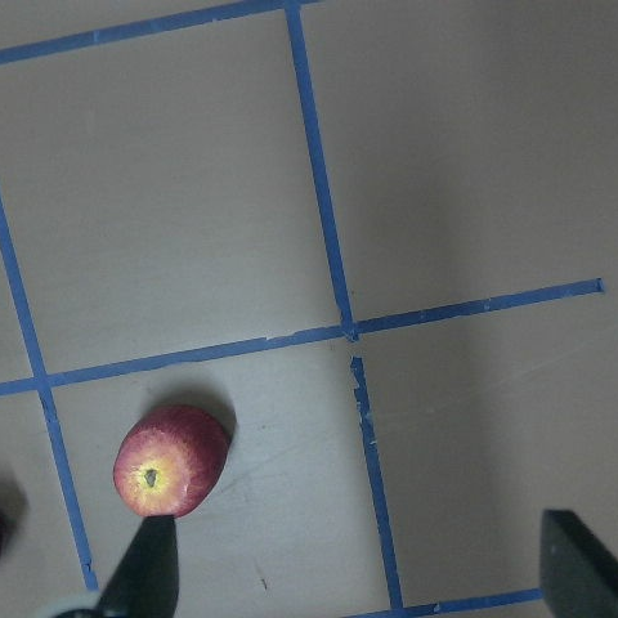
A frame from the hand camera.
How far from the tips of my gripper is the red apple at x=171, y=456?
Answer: Roughly 263 millimetres.
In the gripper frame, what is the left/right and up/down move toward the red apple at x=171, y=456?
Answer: Left: 106 millimetres, down: 66 millimetres.
